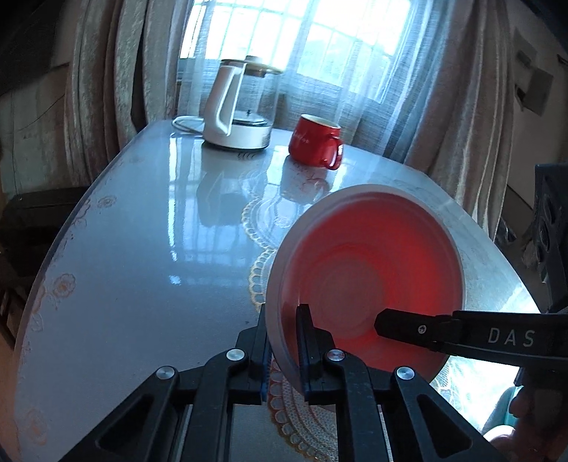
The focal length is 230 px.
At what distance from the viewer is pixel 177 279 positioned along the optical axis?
0.534 feet

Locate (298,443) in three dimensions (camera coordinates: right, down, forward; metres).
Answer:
(0.009, 0.125, 0.091)

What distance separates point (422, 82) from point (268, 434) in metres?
1.214

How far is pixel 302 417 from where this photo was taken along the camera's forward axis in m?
0.105

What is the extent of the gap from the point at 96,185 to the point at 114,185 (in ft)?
0.106

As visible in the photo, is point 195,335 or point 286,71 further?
point 286,71

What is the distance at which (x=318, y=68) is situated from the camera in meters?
0.799

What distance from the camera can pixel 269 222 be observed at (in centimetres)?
24.9

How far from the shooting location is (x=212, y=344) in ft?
0.430

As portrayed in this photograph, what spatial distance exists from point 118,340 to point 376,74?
44.00 inches

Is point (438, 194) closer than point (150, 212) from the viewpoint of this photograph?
No

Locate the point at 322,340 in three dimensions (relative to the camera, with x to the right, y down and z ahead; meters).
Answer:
(0.016, 0.044, 0.083)

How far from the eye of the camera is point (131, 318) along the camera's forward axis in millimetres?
125

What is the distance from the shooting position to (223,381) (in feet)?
0.186

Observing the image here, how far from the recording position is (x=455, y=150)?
756 millimetres

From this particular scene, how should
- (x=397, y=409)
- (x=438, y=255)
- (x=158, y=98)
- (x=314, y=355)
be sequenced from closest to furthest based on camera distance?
1. (x=397, y=409)
2. (x=314, y=355)
3. (x=438, y=255)
4. (x=158, y=98)

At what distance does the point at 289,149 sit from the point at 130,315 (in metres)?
0.382

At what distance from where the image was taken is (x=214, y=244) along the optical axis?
0.664 ft

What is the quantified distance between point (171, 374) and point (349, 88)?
3.209 ft

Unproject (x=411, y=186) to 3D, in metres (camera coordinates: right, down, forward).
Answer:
(0.351, -0.130, 0.554)

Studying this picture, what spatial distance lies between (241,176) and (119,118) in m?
0.579

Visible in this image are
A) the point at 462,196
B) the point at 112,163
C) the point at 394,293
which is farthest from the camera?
the point at 462,196

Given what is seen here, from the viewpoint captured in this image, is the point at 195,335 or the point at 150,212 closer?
the point at 195,335
